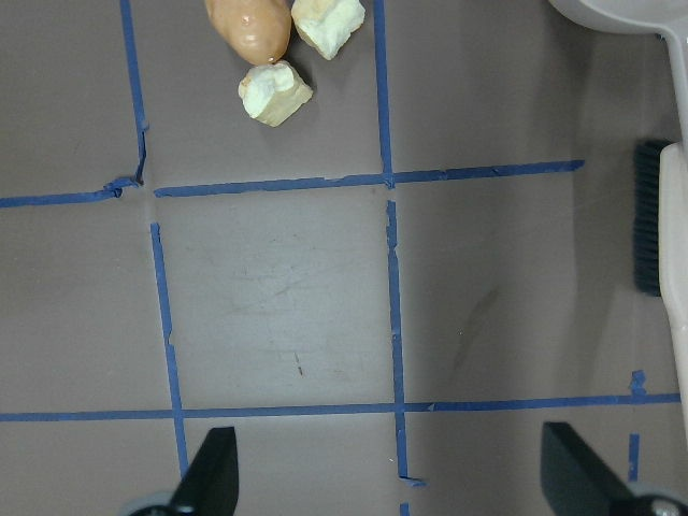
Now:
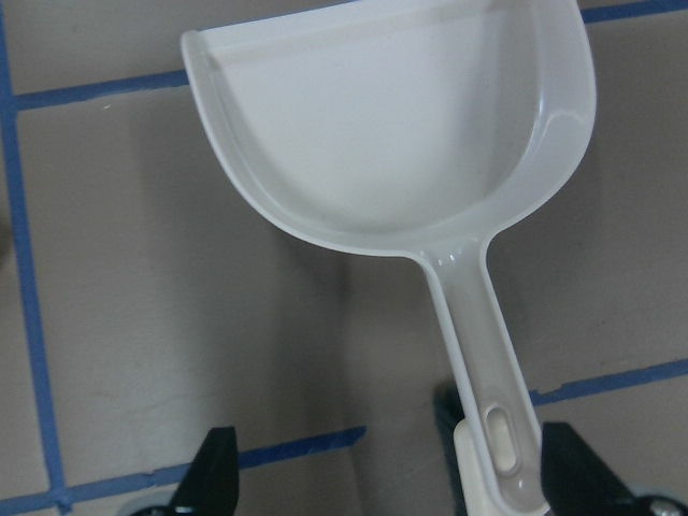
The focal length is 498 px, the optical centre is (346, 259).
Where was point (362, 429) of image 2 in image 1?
[582, 162]
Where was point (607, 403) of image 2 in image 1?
out of view
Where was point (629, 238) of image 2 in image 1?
out of view
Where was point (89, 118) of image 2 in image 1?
out of view
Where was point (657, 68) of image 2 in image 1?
out of view
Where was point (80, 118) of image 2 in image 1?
out of view
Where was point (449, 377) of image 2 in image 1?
[648, 134]
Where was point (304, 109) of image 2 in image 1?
out of view
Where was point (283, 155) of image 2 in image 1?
out of view
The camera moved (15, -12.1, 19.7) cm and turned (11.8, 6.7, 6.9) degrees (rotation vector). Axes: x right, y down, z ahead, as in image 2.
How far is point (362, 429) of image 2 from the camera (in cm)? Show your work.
Match in image 1: (582, 162)
Lens distortion: small
Without the rotation = (582, 162) rotated by (-11.8, -6.7, -6.9) degrees = (503, 245)
Shift in y = 245 - 429 = -184 px
Pixels from centre = 245 - 259 = -14 px
Depth = (focal length * move down - pixels from centre * move ahead) / shift = (498 * (-12.1) - (-14) * 19.7) / (-184) = (-6025.8 - (-275.8)) / (-184) = -5750 / (-184) = 31.2 cm
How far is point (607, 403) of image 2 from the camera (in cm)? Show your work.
Match in image 1: out of view, so can't triangulate
Estimated depth ≈ 32.0 cm
